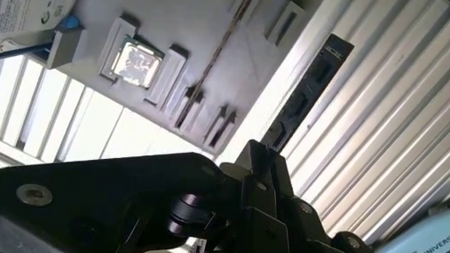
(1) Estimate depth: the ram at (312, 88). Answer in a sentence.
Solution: The ram at (312, 88) sits 14.4 cm from the camera.
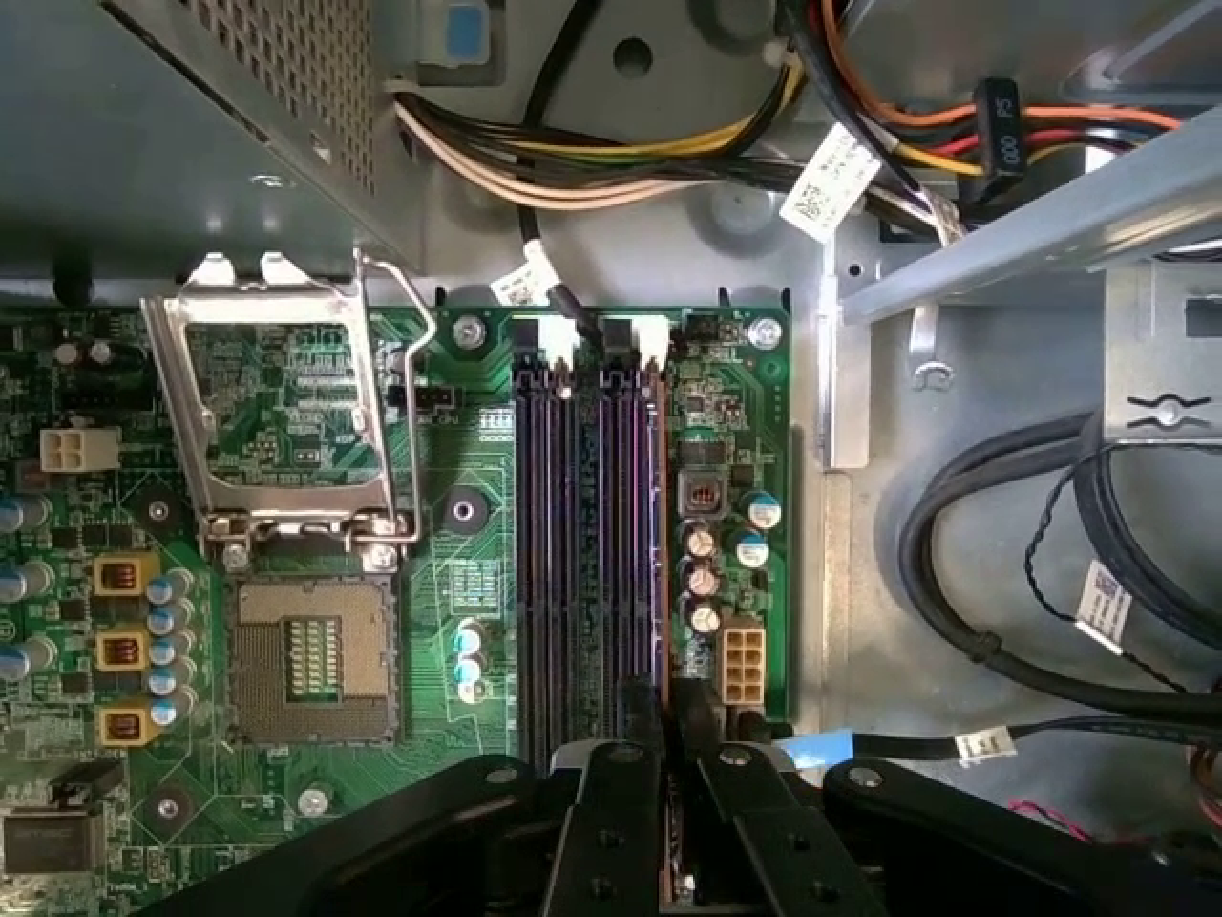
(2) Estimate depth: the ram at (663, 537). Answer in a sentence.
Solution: The ram at (663, 537) sits 17.5 cm from the camera.
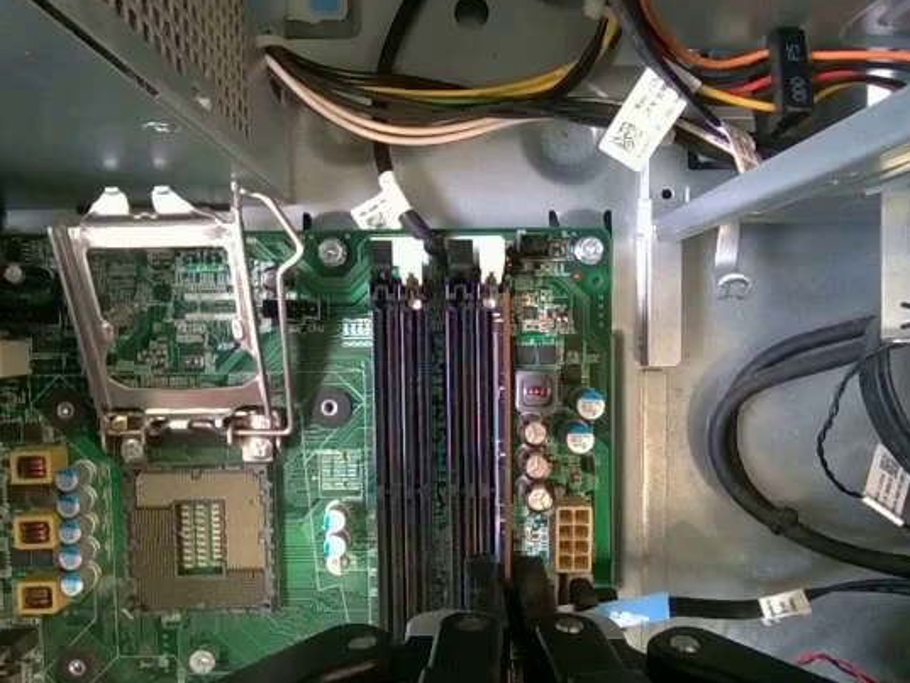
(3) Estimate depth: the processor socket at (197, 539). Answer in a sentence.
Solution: The processor socket at (197, 539) sits 19.0 cm from the camera.
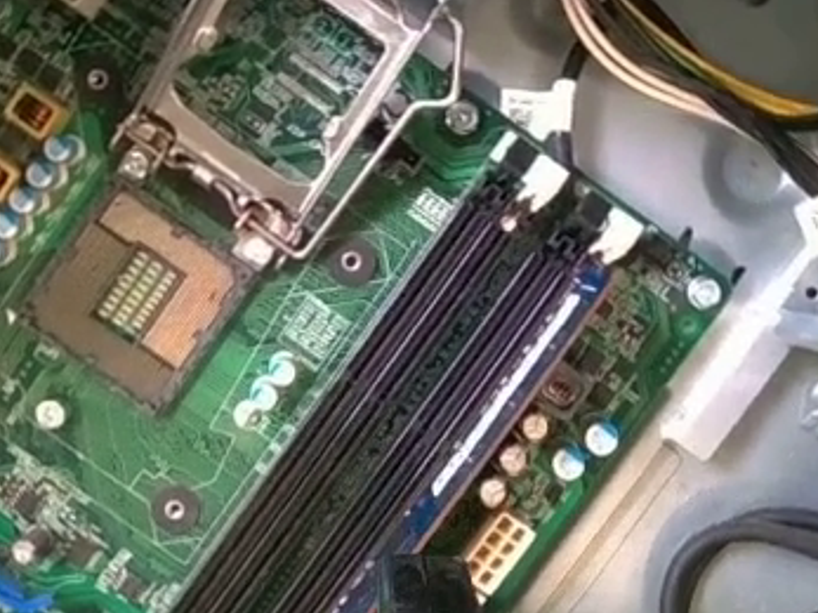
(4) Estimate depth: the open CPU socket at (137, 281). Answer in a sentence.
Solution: The open CPU socket at (137, 281) sits 22.5 cm from the camera.
